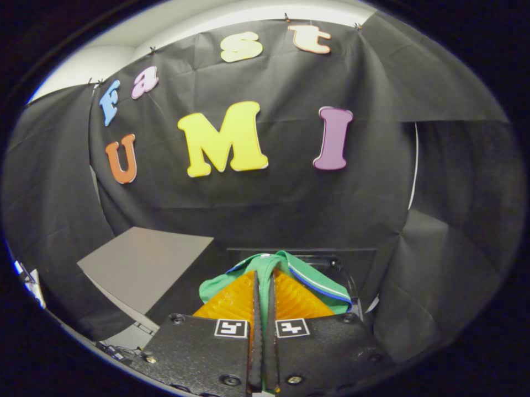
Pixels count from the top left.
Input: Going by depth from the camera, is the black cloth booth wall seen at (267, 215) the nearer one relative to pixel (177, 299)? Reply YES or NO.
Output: NO.
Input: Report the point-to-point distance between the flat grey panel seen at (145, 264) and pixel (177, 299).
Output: 123 mm.
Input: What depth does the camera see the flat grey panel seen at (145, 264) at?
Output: 316 mm.
